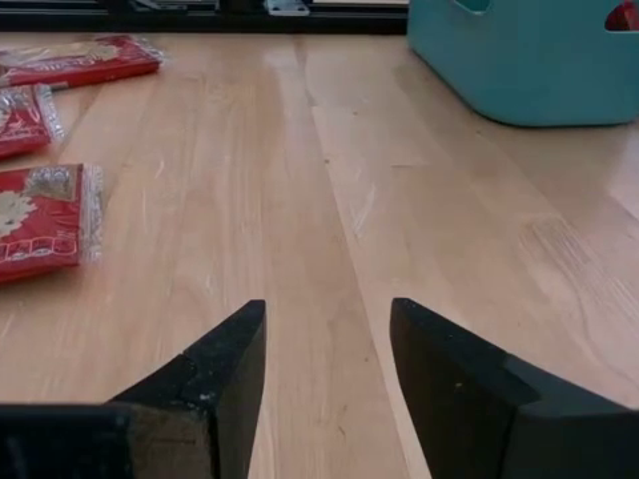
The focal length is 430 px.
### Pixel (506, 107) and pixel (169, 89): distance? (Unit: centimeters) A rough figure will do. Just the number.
29

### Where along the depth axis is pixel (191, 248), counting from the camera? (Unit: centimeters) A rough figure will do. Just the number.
23

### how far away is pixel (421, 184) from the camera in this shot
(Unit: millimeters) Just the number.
295

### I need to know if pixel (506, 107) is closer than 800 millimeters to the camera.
Yes.

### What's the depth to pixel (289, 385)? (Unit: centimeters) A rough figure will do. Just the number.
17

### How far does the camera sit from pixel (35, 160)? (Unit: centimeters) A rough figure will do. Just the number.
28

